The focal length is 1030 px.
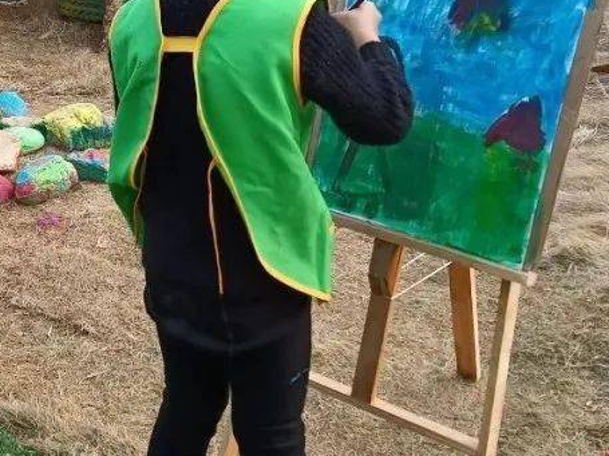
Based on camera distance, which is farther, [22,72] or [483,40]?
[22,72]

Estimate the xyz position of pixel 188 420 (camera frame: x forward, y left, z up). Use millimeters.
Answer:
(2113, 240, -395)

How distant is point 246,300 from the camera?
1.88 meters

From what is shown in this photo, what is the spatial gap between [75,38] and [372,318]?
4718 mm

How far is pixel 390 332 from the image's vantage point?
3.65m

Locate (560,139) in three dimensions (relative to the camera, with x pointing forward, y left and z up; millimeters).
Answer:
(2253, -532, 187)

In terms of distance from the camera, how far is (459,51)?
2.37 m

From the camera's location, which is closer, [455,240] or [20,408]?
[455,240]

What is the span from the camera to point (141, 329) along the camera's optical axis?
3552 millimetres

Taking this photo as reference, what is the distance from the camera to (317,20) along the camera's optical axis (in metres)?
1.71

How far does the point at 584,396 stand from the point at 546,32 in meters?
1.43

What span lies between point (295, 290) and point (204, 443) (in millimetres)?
467

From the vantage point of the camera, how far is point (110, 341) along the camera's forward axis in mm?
3462

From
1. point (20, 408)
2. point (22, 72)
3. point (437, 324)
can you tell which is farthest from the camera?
point (22, 72)

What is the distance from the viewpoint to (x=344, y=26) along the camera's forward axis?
5.98ft

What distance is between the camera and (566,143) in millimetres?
2259

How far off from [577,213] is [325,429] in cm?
190

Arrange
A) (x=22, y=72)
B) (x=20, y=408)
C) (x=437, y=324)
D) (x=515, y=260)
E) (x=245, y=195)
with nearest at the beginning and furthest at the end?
(x=245, y=195) < (x=515, y=260) < (x=20, y=408) < (x=437, y=324) < (x=22, y=72)

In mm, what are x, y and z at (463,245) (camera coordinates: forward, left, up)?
(2389, -353, -38)

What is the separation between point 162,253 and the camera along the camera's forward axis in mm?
1903

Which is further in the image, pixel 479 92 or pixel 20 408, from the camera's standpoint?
pixel 20 408

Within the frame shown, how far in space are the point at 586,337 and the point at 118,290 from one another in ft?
5.39

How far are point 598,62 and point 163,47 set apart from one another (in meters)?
5.14
